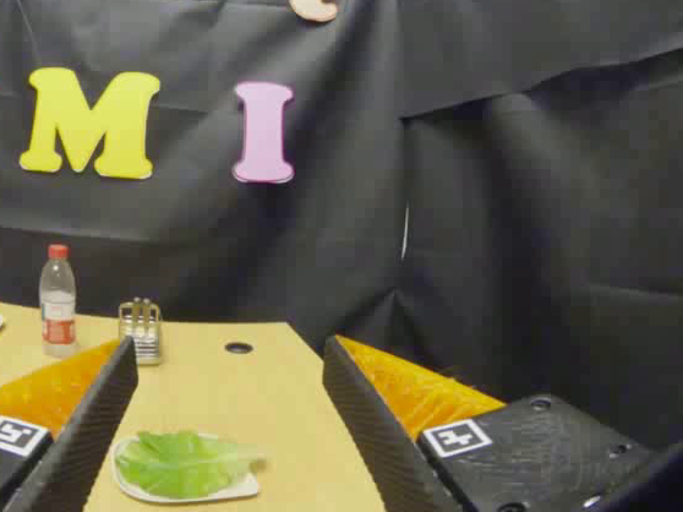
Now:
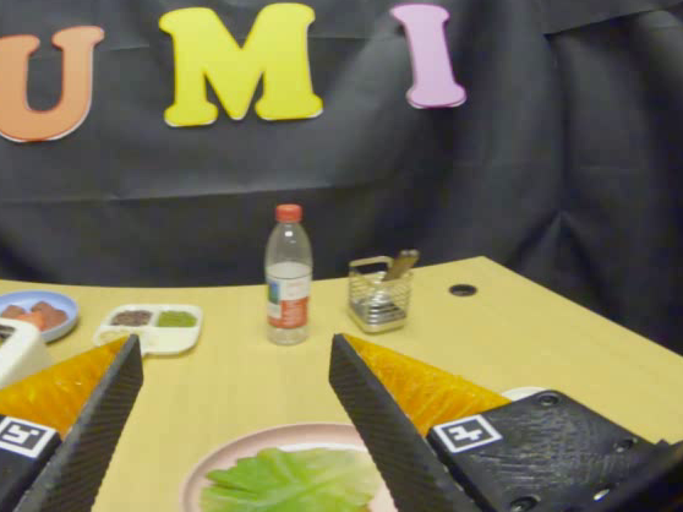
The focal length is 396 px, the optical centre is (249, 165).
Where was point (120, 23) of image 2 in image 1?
[2, 72]
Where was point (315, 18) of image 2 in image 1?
[160, 89]
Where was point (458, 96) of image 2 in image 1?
[285, 173]
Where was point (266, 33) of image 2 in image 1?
[114, 99]
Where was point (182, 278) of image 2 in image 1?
[4, 295]
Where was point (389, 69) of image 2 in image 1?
[222, 142]
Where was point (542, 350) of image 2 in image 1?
[262, 415]
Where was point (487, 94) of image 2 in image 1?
[326, 173]
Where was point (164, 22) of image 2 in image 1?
[33, 77]
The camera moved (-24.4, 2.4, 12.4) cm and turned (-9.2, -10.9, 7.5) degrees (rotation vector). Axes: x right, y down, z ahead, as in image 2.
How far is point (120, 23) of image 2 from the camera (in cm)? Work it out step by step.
Match in image 1: (2, 72)
Lens distortion: too large to triangulate
Estimated depth ~ 84.6 cm
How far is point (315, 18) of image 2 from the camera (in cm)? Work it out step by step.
Match in image 1: (160, 89)
Lens distortion: too large to triangulate
Estimated depth ~ 89.0 cm
